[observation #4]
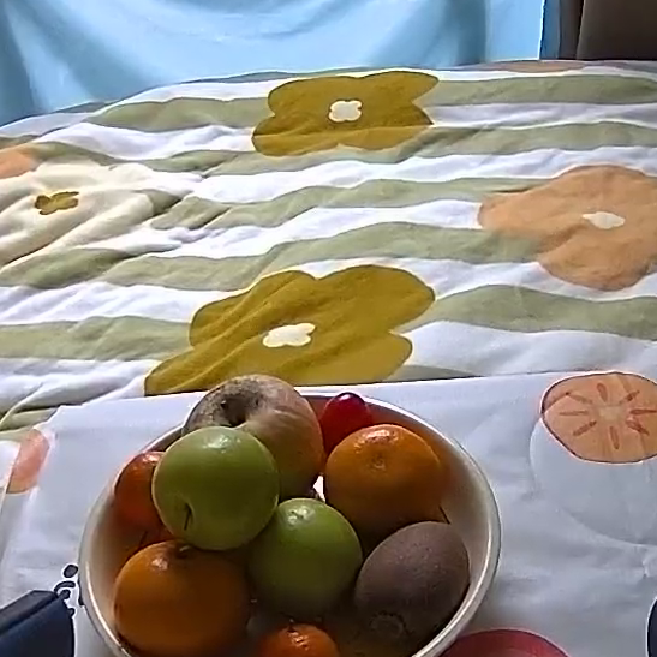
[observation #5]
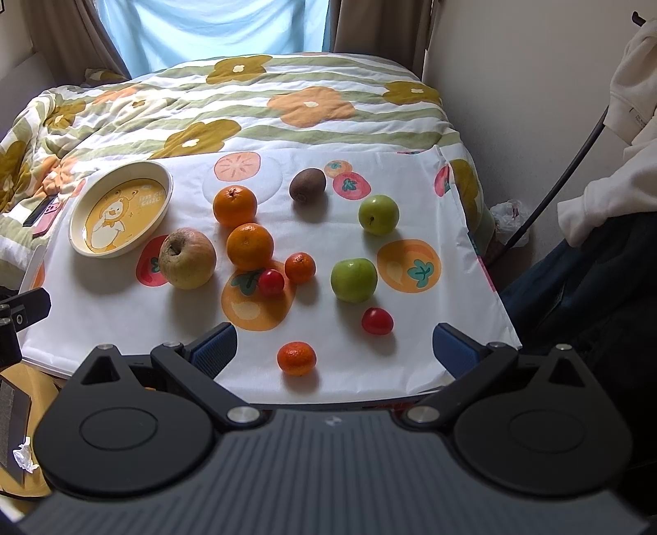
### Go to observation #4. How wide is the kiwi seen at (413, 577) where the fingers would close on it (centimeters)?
4.5 cm

